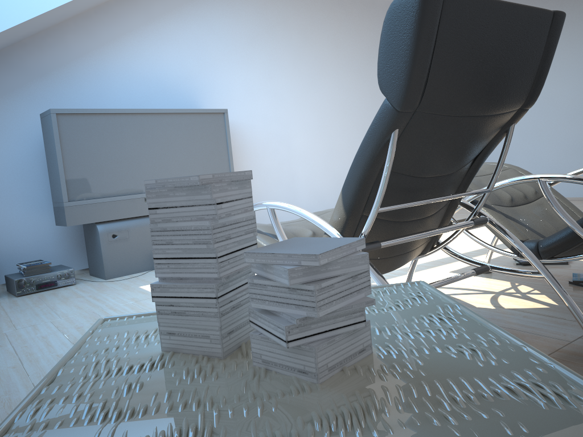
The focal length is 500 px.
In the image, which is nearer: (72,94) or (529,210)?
(529,210)

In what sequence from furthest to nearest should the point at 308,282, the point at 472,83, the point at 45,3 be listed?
the point at 45,3
the point at 472,83
the point at 308,282

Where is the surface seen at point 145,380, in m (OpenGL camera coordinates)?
(-0.22, -0.24, -0.75)

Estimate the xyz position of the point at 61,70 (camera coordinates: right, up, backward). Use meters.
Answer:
(-2.08, 1.34, -4.57)

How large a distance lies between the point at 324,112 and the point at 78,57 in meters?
2.93

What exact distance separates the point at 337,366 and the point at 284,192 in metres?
5.35

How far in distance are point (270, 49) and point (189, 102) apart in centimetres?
124

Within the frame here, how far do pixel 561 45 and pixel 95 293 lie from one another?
6.40 metres

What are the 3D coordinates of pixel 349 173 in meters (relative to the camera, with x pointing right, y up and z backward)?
(0.20, 0.15, -1.70)

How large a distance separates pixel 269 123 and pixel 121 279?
2569 mm

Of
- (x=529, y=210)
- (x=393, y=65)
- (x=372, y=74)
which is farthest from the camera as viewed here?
(x=372, y=74)

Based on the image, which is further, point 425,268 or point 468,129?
point 425,268

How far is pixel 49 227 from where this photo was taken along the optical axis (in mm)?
4546

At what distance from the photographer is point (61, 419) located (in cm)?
64

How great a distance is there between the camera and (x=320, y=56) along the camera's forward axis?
20.6 feet

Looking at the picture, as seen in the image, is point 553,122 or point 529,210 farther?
point 553,122

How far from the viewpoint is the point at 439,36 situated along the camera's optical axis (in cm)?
141

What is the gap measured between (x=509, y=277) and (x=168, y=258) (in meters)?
2.74

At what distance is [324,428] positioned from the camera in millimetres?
557

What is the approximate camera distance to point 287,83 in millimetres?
6009

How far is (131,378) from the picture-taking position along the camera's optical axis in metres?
0.76

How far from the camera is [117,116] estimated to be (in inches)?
173

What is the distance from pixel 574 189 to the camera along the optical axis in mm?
6710
